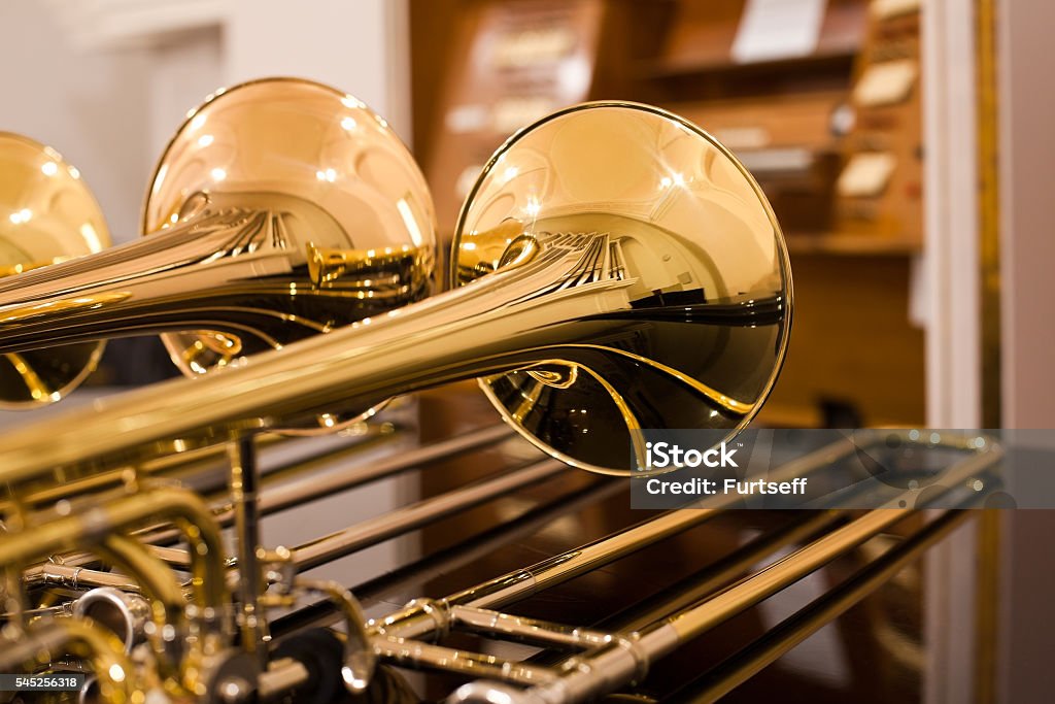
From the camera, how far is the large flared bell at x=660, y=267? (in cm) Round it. Its depth is about 89cm.
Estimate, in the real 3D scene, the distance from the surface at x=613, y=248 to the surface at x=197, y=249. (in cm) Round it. About 22cm apart.
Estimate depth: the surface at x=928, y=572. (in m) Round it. Its depth is about 1.00m.
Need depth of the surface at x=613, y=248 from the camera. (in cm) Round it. The depth is 88cm.
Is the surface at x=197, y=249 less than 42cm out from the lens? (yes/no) No
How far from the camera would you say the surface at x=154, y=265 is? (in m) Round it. Estimated at 0.91m.
